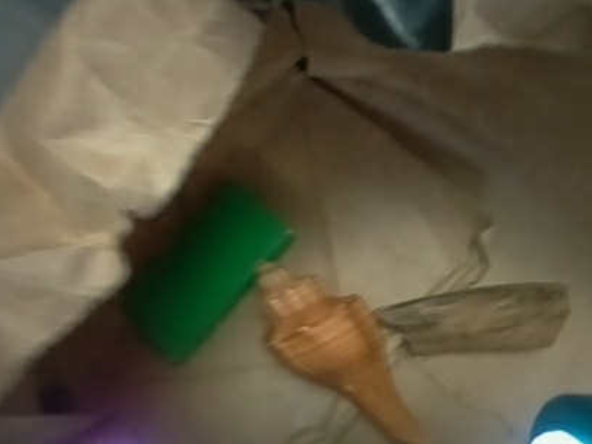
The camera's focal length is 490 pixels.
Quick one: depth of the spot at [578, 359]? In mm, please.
164mm

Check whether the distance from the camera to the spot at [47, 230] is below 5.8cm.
nope

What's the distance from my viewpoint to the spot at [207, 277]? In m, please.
0.168m

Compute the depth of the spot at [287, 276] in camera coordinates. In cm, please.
15.8cm

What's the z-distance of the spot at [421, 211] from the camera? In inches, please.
6.9in

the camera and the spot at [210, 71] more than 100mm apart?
nope

